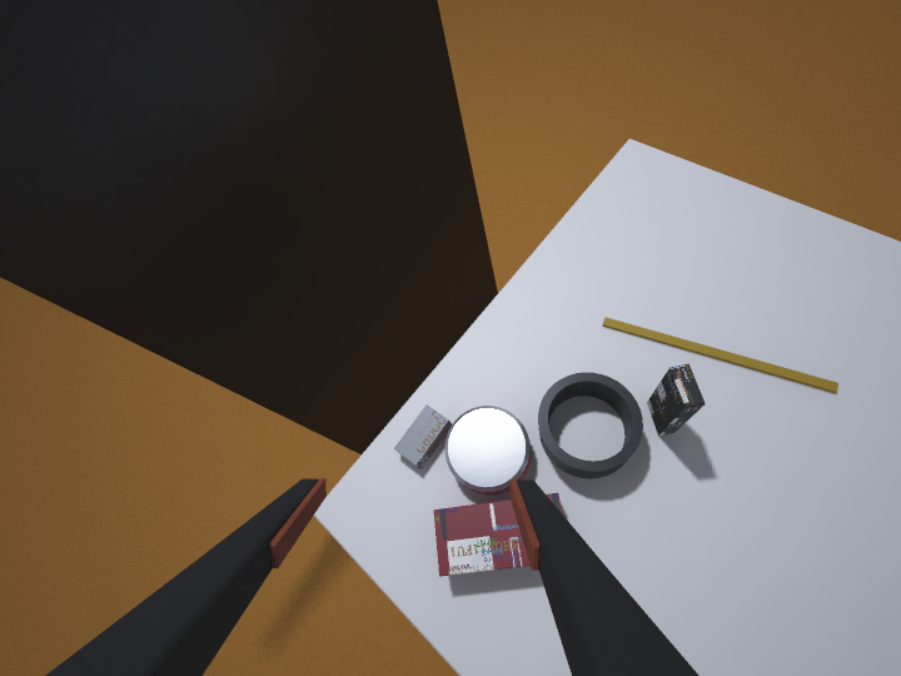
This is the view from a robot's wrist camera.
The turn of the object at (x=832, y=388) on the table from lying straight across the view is 24 degrees.
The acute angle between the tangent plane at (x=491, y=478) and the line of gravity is 90 degrees.
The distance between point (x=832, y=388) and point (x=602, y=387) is 22 centimeters.
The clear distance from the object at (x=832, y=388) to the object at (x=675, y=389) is 6 centimeters.
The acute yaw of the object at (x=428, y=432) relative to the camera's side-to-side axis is 53 degrees.
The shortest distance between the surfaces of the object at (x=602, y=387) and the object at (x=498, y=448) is 1 centimeter.
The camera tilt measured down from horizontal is 63 degrees.
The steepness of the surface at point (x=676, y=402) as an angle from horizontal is 89 degrees.
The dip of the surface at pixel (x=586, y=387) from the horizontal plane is 89 degrees.
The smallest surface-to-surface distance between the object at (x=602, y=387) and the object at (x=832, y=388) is 7 centimeters.
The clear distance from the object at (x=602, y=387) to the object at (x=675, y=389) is 2 centimeters.
